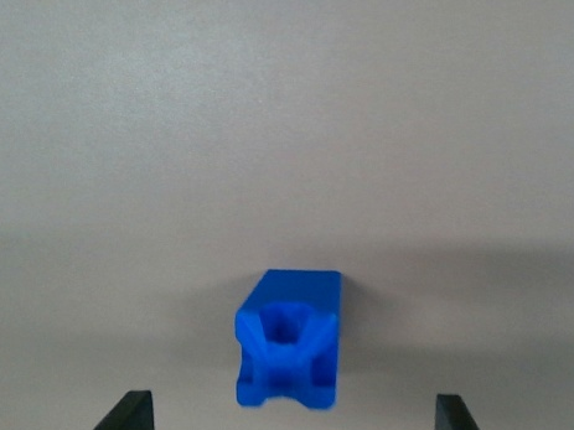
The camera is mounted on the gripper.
- What's the range from the camera to the spot at [304, 41]?
- 27.5 centimeters
- Give me the direct distance from the spot at [454, 21] to the spot at [293, 203].
- 13.8 centimeters
- i need the depth for the spot at [494, 176]
- 26.8 centimeters
- Camera distance of the spot at [544, 83]?
- 25.9 centimeters
- Range to the spot at [293, 203]?
- 28.6 centimeters
- depth from camera for the spot at [454, 21]
- 26.2 centimeters
- depth of the spot at [41, 355]
- 31.7 centimeters
